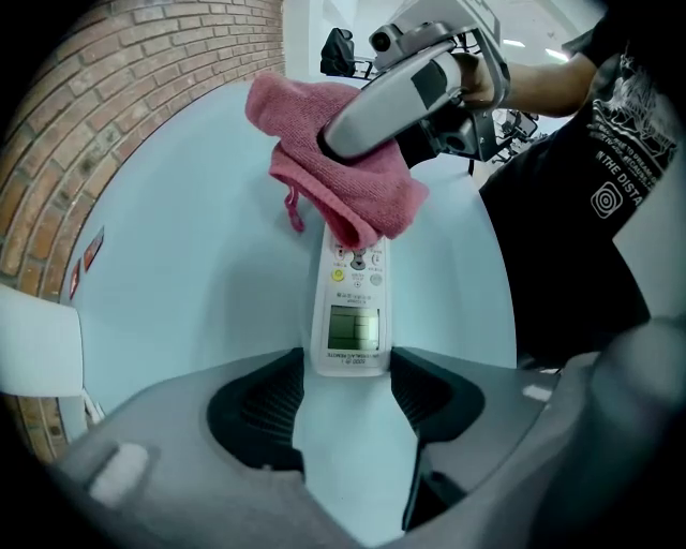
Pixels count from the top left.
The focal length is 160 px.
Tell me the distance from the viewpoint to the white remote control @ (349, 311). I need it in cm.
9.6 centimetres

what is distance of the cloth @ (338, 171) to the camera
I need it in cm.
7.4 centimetres

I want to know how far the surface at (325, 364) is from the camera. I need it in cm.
9.5 centimetres

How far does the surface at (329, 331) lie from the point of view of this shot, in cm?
9.3 centimetres

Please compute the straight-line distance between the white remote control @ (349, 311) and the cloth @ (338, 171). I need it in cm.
7.9 centimetres

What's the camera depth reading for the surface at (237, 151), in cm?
16.4 centimetres

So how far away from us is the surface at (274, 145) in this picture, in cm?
17.2 centimetres

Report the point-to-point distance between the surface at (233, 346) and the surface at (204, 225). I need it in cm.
11.6 centimetres

